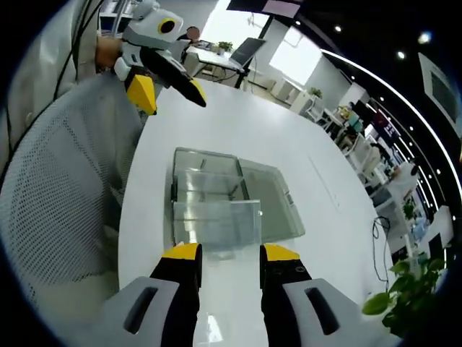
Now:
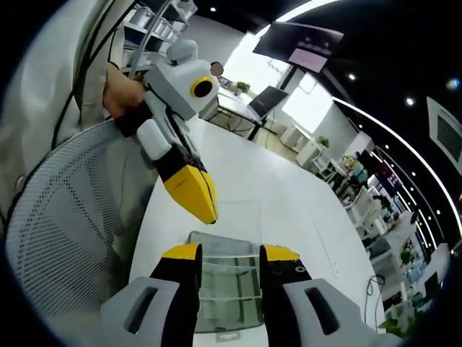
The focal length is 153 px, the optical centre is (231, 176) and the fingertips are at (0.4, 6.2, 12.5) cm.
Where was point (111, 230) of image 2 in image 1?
[105, 166]
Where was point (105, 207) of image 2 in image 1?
[99, 144]
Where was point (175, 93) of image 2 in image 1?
[145, 37]
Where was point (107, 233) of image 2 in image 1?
[102, 168]
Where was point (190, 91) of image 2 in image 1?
[158, 30]
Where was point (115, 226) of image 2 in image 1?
[109, 162]
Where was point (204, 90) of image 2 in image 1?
[168, 27]
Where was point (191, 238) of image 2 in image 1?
[176, 159]
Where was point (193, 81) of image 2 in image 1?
[158, 23]
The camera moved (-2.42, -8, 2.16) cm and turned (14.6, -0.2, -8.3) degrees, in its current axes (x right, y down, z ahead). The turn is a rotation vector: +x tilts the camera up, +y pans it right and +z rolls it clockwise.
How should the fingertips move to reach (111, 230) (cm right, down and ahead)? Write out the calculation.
In image 1: (105, 166)
Lens distortion: too large to triangulate
Depth ≈ 18.0 cm
Right of the camera ≈ -19.4 cm
Down from the camera ≈ 8.8 cm
From the fingertips = (right, down, depth) − fingertips = (-19.4, 8.8, 18.0) − (0.4, 6.2, 12.5) = (-19.8, 2.6, 5.5) cm
If I closed now, would that point be between the fingertips? no
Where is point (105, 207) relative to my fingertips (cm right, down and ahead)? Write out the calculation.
In image 1: (99, 144)
Lens distortion: too large to triangulate
Depth ≈ 17.1 cm
Right of the camera ≈ -19.3 cm
Down from the camera ≈ 4.7 cm
From the fingertips = (right, down, depth) − fingertips = (-19.3, 4.7, 17.1) − (0.4, 6.2, 12.5) = (-19.7, -1.5, 4.6) cm
If I closed now, would that point be between the fingertips? no
